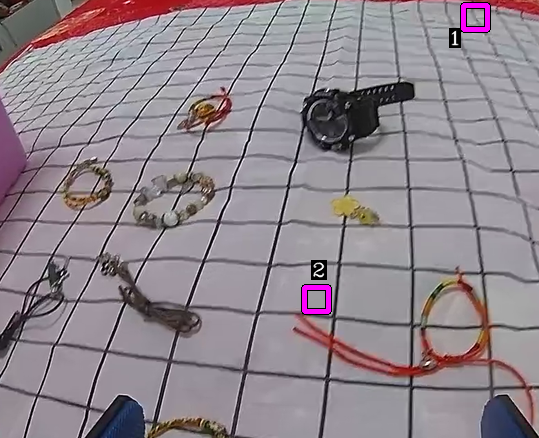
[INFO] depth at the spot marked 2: 0.25 metres
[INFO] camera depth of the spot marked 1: 0.59 metres
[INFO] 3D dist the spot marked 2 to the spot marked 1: 0.60 metres
